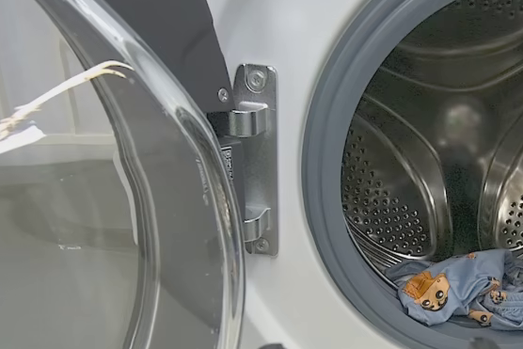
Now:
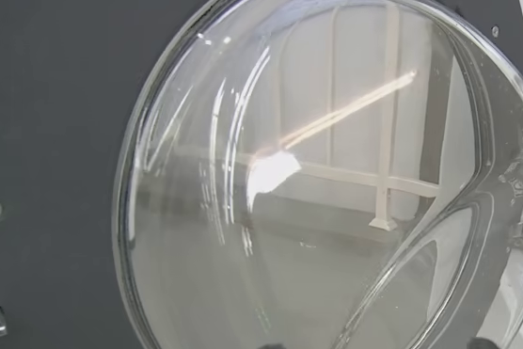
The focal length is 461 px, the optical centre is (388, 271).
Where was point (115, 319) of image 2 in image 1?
out of view
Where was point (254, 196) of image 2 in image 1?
out of view
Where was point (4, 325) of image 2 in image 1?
out of view
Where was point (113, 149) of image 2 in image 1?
out of view
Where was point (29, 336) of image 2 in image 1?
out of view
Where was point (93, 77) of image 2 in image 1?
out of view
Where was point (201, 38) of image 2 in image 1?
out of view
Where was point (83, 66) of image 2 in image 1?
out of view
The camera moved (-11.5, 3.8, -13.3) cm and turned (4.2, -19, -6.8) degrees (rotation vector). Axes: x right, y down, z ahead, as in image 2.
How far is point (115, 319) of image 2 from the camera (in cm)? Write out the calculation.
In image 1: out of view, so can't triangulate
Depth by eye ≈ 20.4 cm
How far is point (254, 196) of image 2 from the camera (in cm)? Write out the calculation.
In image 1: out of view, so can't triangulate
Depth by eye ≈ 21.3 cm
